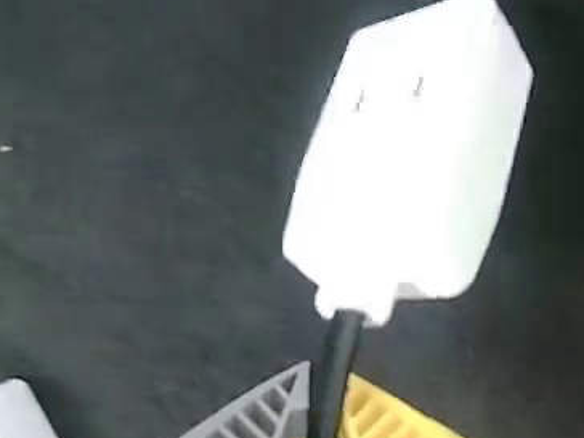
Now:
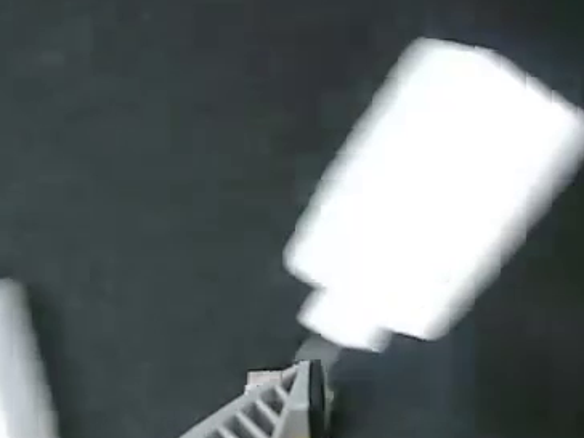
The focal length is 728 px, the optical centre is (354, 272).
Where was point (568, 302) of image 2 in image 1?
[564, 292]
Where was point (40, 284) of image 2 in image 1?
[48, 371]
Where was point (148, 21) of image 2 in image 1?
[90, 97]
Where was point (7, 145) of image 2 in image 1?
out of view
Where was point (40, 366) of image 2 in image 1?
out of view
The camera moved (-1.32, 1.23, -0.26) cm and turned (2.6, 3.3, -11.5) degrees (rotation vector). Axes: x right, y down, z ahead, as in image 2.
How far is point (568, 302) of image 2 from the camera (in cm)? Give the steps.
Same point in image 1: (564, 292)
Lens distortion: small
Without the rotation = (564, 292) rotated by (-2.6, -3.3, 11.5) degrees = (509, 361)
Disparity in x = 509 - 568 = -59 px
Pixels from centre = 509 - 354 = 155 px
Depth = (focal length × move right - pixels from centre × move ahead) / disparity = (728 × (-1.32) - 155 × (-0.26)) / (-59) = (-960.96 - (-40.3)) / (-59) = -920.66 / (-59) = 15.6 cm
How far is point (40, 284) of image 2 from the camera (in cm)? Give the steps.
Same point in image 1: (48, 371)
Lens distortion: small
Without the rotation = (48, 371) rotated by (-2.6, -3.3, 11.5) degrees = (-22, 338)
Disparity in x = -22 - 40 = -62 px
Pixels from centre = -22 - 354 = -376 px
Depth = (focal length × move right - pixels from centre × move ahead) / disparity = (728 × (-1.32) - (-376) × (-0.26)) / (-62) = (-960.96 - 97.76) / (-62) = -1058.72 / (-62) = 17.1 cm
